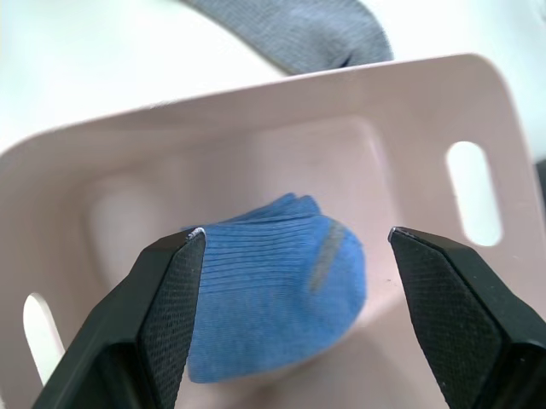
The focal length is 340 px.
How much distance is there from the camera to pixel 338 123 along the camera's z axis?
0.775 ft

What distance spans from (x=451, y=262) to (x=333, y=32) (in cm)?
20.1

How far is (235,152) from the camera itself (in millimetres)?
208

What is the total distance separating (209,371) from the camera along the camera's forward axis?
17.6 centimetres

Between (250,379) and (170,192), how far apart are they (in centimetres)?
12.6

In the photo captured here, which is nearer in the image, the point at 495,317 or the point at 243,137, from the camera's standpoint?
the point at 495,317

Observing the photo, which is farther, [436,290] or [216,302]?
[216,302]

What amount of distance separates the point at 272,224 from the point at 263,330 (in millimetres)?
59

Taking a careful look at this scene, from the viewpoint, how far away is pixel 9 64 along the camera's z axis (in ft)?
0.54

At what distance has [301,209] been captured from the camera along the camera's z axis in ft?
0.67

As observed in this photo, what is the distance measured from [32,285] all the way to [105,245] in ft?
0.19

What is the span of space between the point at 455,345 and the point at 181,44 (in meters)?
0.20

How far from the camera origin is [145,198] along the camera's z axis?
0.612 feet

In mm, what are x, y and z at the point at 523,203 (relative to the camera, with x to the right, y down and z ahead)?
(143, 0, 187)

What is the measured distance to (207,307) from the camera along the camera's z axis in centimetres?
17.4

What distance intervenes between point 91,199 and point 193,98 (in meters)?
0.11

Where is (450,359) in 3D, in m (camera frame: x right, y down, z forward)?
(0.039, 0.034, 0.073)

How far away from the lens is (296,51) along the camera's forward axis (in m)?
0.22

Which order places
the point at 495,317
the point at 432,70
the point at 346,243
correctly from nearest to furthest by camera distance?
the point at 495,317 < the point at 432,70 < the point at 346,243

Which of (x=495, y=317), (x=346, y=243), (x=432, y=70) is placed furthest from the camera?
(x=346, y=243)

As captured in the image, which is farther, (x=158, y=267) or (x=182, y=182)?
(x=182, y=182)

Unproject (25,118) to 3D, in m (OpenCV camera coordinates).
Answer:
(-0.125, -0.043, 0.166)

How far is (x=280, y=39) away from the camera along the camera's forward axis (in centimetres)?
21.6
